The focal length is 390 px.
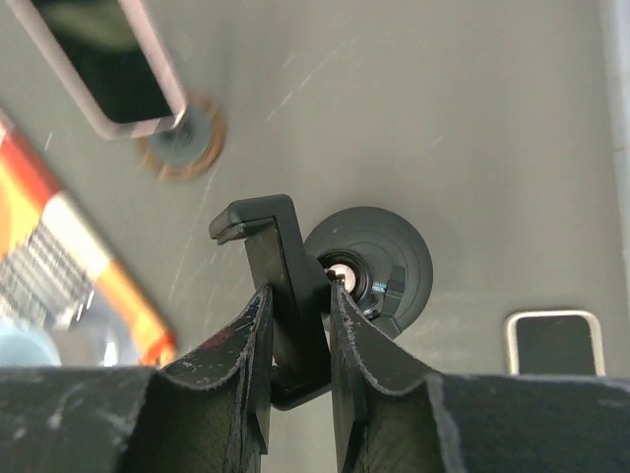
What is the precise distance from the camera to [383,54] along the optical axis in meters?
0.395

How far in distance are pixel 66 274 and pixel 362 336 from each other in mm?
406

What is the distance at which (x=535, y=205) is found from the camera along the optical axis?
0.368 meters

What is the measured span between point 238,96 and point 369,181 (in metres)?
0.165

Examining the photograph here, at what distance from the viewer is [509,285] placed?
14.33 inches

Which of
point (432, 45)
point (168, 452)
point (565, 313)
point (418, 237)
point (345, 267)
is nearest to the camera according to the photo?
point (168, 452)

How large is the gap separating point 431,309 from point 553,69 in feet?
0.876

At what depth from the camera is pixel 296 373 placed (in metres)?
0.134

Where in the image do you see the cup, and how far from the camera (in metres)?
[20, 347], 0.331 metres

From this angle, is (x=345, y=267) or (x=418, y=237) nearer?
(x=345, y=267)

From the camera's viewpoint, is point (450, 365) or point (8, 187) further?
point (8, 187)

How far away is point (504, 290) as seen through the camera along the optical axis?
364 millimetres

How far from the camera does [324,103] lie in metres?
0.396

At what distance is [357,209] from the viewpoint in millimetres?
320

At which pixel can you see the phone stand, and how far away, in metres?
[394, 254], 0.314 metres

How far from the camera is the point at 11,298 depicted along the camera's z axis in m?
0.402

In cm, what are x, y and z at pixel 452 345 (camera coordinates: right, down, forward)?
(13.0, 10.0, 36.4)

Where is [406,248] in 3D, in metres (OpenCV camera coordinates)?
(0.074, 0.007, 0.313)

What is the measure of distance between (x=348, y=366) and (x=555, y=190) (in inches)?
14.80
